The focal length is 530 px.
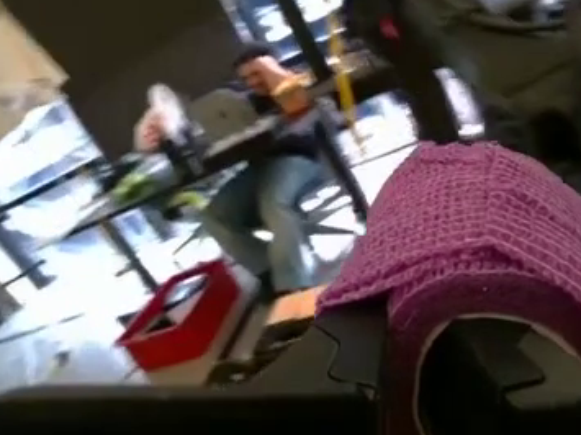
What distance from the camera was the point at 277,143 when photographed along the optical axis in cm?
206.9

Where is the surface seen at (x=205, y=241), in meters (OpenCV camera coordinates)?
(-0.554, 0.154, 3.605)

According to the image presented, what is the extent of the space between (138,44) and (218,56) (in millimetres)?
525

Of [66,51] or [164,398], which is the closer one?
[164,398]

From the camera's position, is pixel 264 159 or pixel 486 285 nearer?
pixel 486 285

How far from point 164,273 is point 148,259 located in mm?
151

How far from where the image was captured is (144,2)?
3273 mm

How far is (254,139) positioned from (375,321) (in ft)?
6.697

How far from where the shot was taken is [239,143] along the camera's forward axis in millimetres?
2111

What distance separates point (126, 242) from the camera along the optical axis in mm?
3114

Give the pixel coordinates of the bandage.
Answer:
[521,264]

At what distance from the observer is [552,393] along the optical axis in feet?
0.178

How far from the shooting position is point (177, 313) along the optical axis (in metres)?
2.653

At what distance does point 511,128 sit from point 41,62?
3.874m

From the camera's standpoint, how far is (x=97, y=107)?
3.666 metres

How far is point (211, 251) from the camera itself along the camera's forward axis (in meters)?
3.486

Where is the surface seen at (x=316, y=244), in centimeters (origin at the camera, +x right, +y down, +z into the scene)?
(14.1, 13.7, 274.7)

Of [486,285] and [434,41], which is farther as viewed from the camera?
[434,41]
